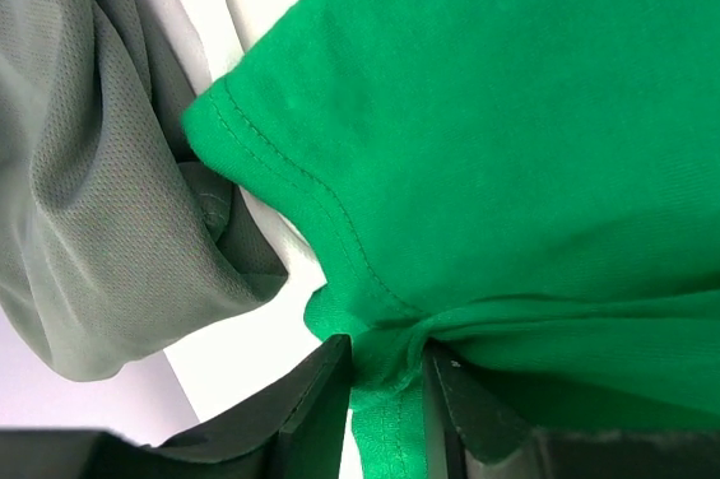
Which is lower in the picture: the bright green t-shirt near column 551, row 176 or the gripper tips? The gripper tips
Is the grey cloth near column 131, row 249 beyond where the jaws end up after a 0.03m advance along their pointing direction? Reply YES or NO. NO
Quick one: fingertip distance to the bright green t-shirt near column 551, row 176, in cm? Approx. 7.1cm
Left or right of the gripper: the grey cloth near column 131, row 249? Left
